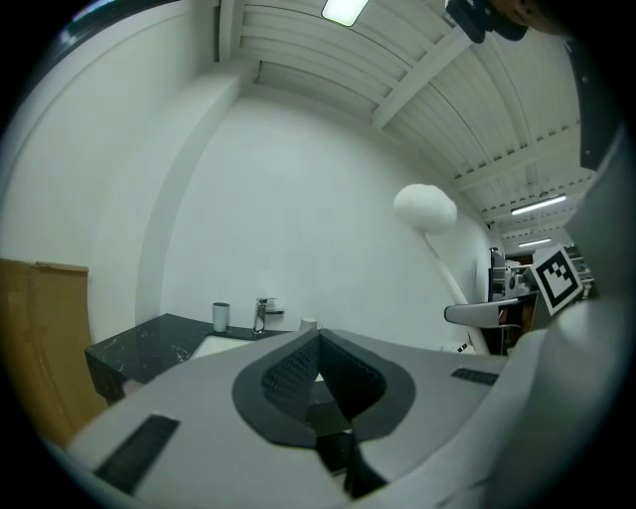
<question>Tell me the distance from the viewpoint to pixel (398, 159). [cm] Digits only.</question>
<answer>132.3</answer>
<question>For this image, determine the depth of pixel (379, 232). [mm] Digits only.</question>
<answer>1094</answer>
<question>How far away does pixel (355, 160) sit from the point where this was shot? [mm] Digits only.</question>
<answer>1099</answer>
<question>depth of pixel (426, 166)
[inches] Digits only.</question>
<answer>60.5</answer>
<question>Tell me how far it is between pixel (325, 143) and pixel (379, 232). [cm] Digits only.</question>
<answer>81.4</answer>
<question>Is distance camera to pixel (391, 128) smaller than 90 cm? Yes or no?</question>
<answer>No</answer>
